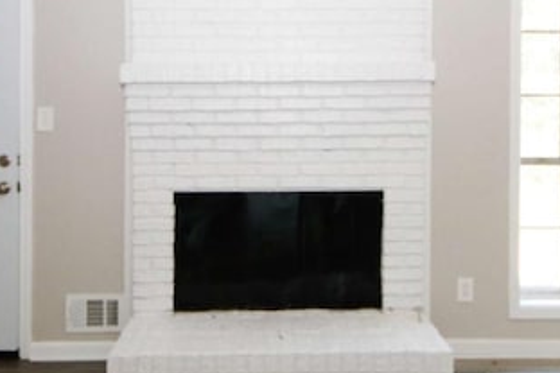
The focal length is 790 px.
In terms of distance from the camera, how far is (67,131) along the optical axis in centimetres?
418

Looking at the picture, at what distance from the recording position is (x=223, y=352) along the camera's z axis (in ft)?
11.0

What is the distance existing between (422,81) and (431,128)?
24 centimetres

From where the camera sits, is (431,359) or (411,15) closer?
(431,359)

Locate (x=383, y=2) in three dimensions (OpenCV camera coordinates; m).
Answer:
(0.52, -0.92, 3.96)

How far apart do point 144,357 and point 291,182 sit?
116 cm

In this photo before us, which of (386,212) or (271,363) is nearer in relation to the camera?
(271,363)

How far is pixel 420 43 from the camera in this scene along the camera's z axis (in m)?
3.95

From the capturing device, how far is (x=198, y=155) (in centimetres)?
406

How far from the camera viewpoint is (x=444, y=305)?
13.1 ft

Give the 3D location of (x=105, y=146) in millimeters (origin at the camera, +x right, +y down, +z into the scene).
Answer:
(-874, -204, 4156)

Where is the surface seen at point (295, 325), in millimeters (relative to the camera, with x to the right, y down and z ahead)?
(75, 650, 3719)

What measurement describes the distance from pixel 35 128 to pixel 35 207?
1.31 feet

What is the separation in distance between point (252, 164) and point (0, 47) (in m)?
1.40

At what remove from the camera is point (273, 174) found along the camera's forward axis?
13.2ft

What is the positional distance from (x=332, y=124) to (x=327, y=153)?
0.15 metres

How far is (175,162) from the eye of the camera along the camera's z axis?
4.07m

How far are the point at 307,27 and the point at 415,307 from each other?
4.95 feet

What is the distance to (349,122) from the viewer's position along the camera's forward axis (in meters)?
3.98

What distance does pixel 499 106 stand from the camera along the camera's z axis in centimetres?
394
